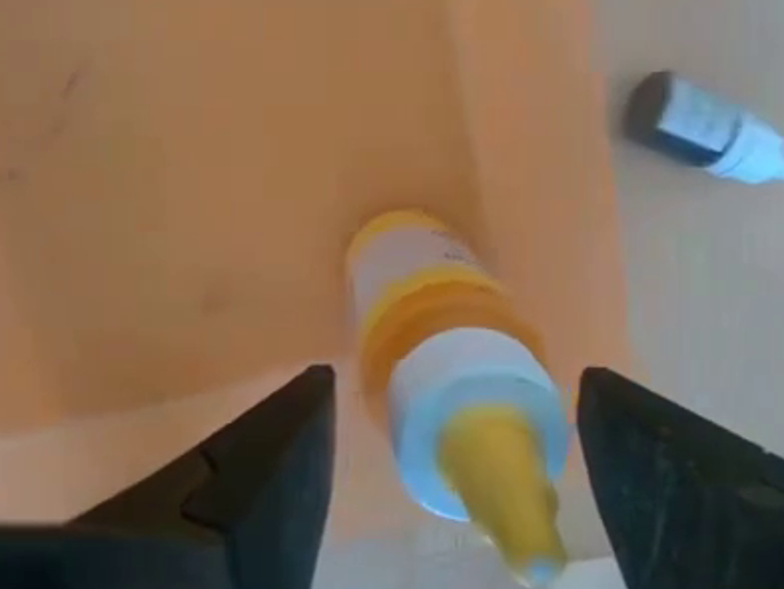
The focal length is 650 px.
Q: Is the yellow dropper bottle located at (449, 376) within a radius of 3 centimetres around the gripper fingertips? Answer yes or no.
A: yes
